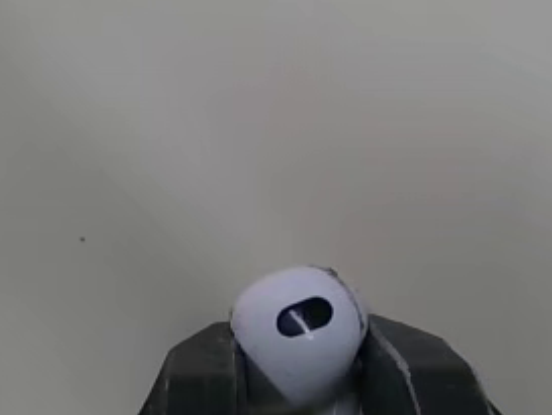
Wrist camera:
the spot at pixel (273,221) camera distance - 4.4 in
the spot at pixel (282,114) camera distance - 4.6 in
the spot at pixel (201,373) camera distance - 3.1 in
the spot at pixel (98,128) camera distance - 4.5 in
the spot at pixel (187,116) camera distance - 4.6 in
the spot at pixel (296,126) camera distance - 4.6 in
